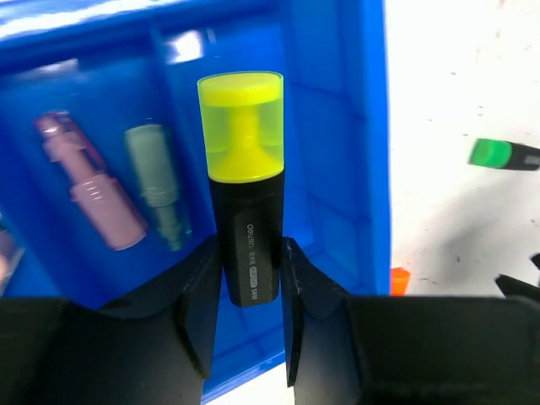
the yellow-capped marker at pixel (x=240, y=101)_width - 1.0 inches
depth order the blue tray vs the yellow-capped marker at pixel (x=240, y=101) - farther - the blue tray
